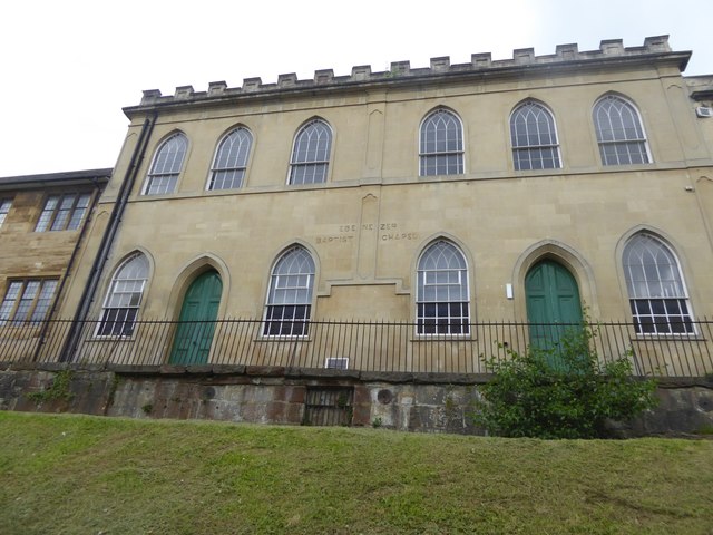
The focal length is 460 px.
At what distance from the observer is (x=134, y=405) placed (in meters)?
10.1

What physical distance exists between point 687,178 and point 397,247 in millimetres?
8312

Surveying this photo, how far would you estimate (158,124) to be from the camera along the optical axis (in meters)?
17.9

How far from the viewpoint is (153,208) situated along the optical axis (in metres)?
15.9

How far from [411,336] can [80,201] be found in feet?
44.9

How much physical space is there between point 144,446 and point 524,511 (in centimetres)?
555

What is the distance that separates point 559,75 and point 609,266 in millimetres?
7023

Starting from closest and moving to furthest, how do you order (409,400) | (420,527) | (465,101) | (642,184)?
1. (420,527)
2. (409,400)
3. (642,184)
4. (465,101)

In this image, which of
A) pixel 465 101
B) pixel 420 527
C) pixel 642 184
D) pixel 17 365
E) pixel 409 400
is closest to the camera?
pixel 420 527

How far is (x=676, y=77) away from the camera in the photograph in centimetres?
1442

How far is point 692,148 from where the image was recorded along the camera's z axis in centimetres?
1326

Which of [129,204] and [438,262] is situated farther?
[129,204]

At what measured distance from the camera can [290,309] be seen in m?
13.5

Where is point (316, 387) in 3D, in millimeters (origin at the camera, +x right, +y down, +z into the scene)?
(-846, 2563, 9875)

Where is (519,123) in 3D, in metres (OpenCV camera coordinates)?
(5.34, -4.72, 15.09)

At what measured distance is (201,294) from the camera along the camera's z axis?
14469 mm

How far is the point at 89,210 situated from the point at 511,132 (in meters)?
15.2

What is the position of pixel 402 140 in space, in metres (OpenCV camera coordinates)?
(1.55, -4.25, 15.49)

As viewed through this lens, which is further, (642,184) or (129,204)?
(129,204)

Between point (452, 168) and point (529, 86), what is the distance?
3974 millimetres

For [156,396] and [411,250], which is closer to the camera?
[156,396]

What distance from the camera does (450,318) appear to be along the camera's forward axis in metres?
12.4

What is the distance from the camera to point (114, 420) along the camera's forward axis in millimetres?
8195
